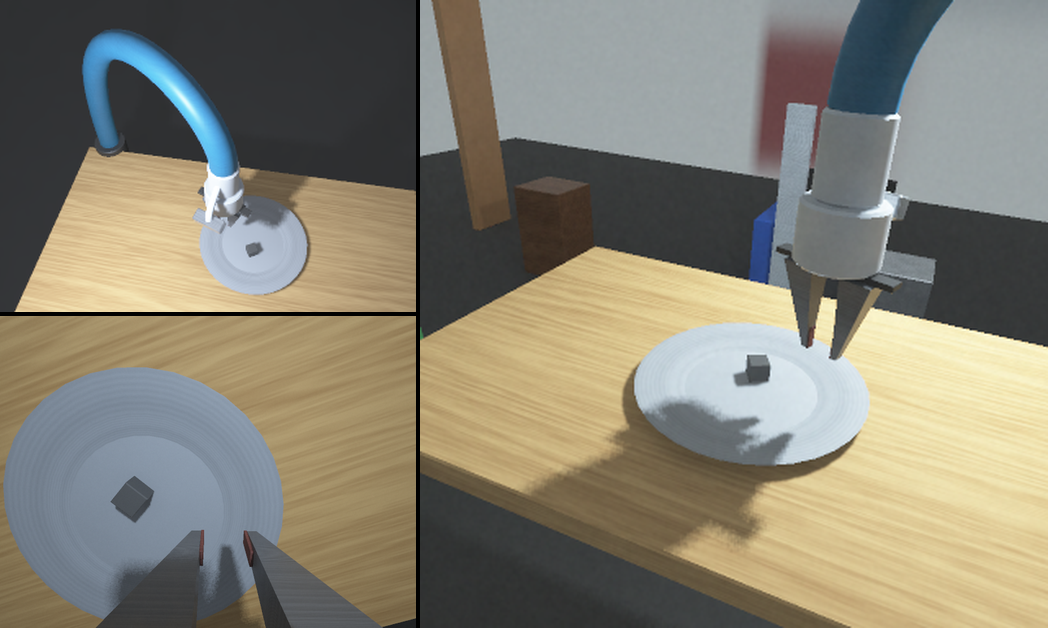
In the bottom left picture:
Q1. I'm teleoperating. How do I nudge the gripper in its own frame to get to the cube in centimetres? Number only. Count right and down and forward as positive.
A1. [-7.5, -0.9, 4.9]

